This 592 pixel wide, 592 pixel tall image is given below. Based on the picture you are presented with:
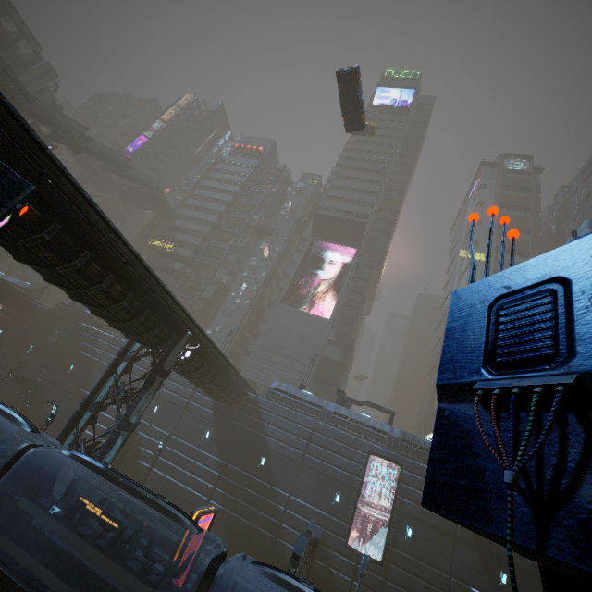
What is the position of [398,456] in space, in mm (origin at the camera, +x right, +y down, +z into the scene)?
(8358, 13123, 24203)

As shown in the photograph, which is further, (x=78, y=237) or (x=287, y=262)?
(x=287, y=262)

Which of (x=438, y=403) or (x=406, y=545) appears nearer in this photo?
(x=438, y=403)

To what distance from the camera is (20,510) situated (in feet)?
36.7

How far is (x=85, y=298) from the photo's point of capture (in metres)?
11.9

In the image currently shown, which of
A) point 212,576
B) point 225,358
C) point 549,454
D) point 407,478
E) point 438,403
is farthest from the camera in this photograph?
point 407,478

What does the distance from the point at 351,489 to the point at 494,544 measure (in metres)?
10.1

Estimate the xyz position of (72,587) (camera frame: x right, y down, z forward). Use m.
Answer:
(-7.54, 9.85, 9.99)

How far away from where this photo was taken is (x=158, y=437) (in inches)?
1066

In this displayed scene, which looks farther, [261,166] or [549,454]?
[261,166]

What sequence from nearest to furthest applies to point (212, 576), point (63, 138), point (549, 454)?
1. point (549, 454)
2. point (212, 576)
3. point (63, 138)

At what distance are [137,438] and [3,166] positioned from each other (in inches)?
1203

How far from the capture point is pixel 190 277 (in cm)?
5116

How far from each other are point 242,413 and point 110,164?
4645cm

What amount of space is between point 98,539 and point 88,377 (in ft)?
84.4

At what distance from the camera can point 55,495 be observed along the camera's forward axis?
67.4 feet

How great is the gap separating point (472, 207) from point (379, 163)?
28176 mm

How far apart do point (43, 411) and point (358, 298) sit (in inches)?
1665

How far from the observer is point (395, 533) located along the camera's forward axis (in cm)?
2181

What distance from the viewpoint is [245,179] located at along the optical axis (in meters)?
62.0

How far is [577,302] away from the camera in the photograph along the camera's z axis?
3.91 feet

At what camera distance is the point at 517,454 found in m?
1.13

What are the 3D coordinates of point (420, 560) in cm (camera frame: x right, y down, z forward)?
(885, 1878, 2105)
